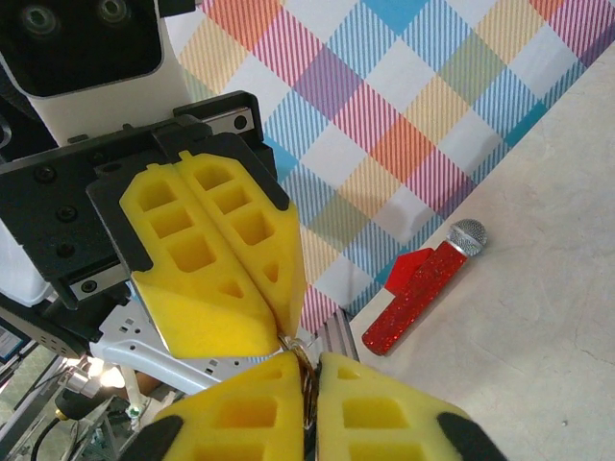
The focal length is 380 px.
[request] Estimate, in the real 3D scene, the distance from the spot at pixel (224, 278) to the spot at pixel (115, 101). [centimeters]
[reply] They're about 8.4 cm apart.
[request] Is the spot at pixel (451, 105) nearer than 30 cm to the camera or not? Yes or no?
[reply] No.
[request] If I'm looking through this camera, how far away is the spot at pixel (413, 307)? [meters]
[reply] Depth: 0.526 m.
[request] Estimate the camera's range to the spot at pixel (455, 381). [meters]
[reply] 0.411 m from the camera.
